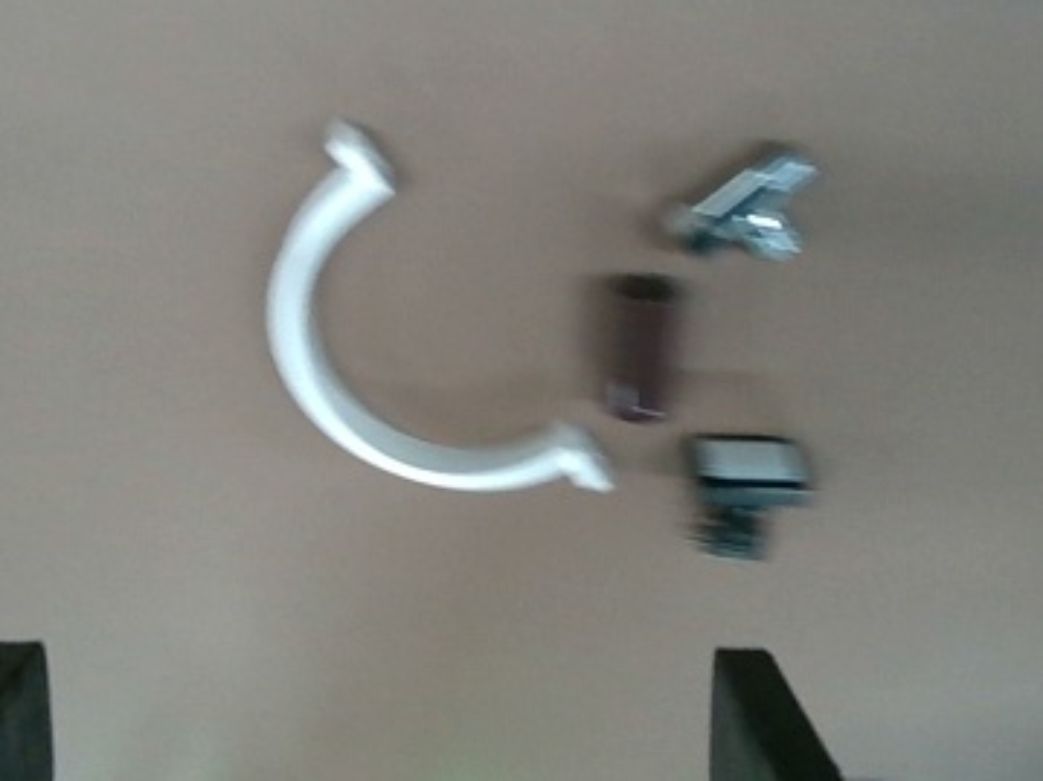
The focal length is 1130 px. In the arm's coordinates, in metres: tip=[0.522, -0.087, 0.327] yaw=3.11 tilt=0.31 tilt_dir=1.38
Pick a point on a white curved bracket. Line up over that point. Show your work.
White curved bracket: at (361, 184)
Going straight down, the gripper lands at: (462, 127)
Error right in the image ≈ -0.041 m
Error up in the image ≈ -0.019 m
Image right, in the arm's axes = (cos(yaw), sin(yaw)) = (cos(3.11), sin(3.11)) = (-1.000, 0.032)
Image up, in the arm's axes = (-sin(yaw), cos(yaw)) = (-0.032, -1.000)
Move = error right × image right + error up × image up = -0.041 × (-1.000, 0.032) + (-0.019) × (-0.032, -1.000) = (0.042, 0.018) m
New position = tip + move = (0.522, -0.087) + (0.042, 0.018) = (0.564, -0.069) m
Distance to move = √(0.042² + 0.018²) = 0.046 m
Lined up to begin with (within 0.02 m)? 0.046 ≥ 0.02, so no
